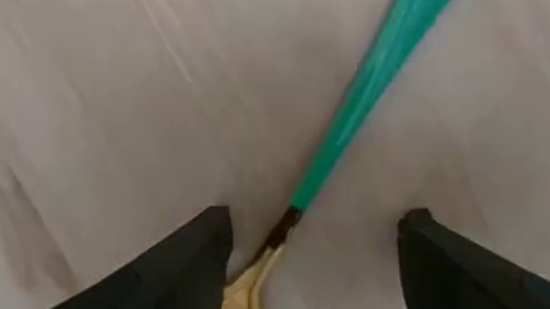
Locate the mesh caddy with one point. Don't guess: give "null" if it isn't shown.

null

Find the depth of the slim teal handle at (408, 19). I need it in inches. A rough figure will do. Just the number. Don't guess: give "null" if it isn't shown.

3

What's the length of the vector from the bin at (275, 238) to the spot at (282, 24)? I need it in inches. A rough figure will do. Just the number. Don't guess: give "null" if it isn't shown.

null

